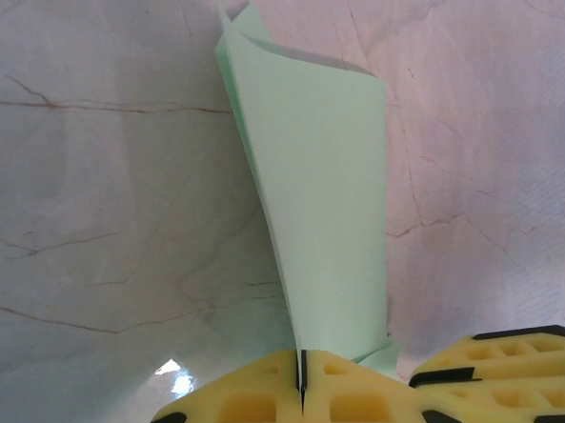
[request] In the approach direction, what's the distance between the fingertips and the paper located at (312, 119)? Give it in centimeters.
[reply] Approximately 4.7 centimeters.
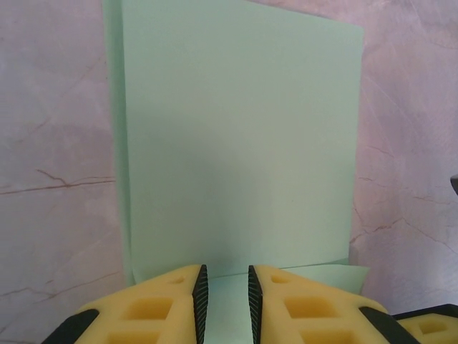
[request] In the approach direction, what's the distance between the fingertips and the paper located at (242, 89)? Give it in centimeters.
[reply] Approximately 3.7 centimeters.
